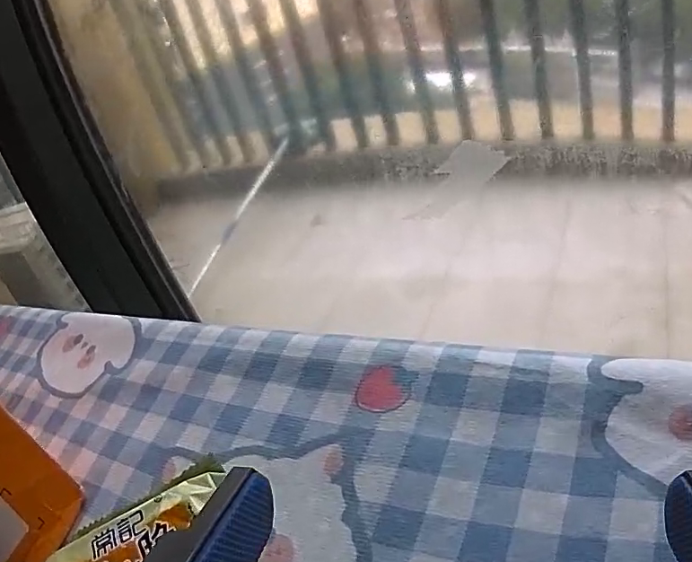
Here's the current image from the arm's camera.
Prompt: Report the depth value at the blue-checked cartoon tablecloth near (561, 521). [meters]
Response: about 0.144 m

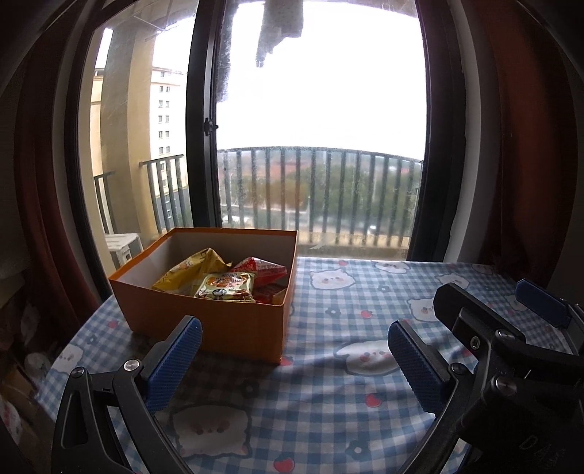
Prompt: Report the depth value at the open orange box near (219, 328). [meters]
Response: about 0.269 m

